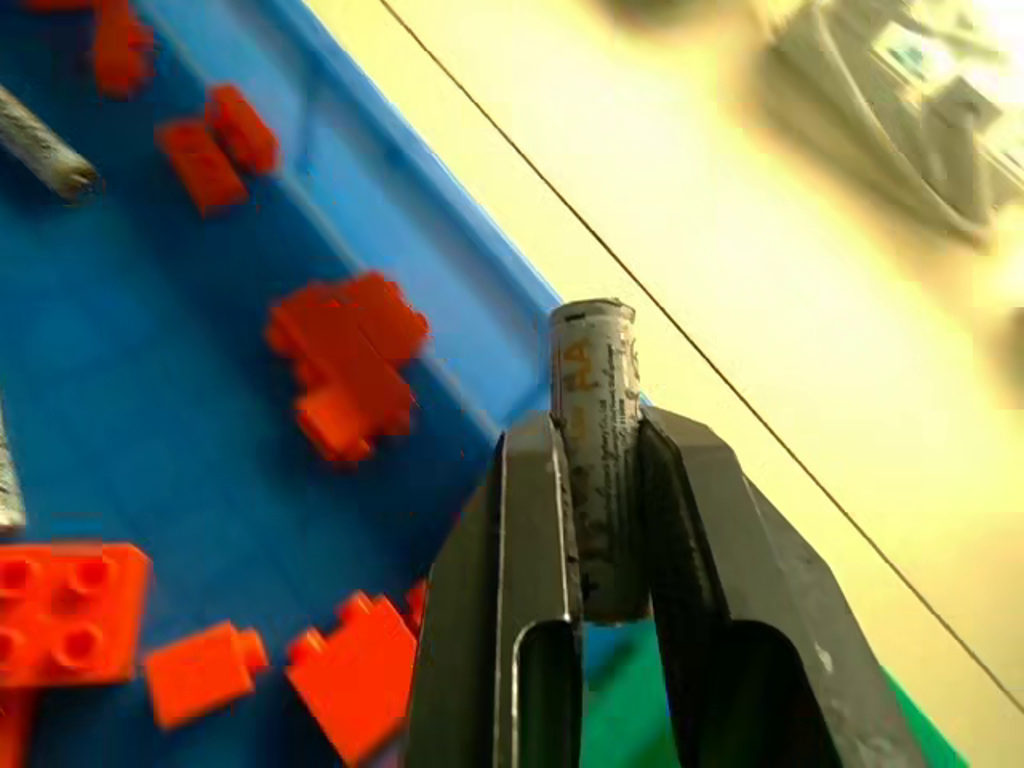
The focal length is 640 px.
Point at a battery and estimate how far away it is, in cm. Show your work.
Position in the image: (594, 362)
Edges: (587, 300), (617, 621)
Span in pixels = sqrt((617 - 587)^2 + (621 - 300)^2) = 322 px
Real span ≈ 4.8 cm
Depth = focal length * real span / span in pixels = 640 * 4.8 / 322 = 9.5 cm
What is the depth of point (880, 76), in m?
0.310
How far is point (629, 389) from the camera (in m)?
0.095
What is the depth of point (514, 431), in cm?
8.6
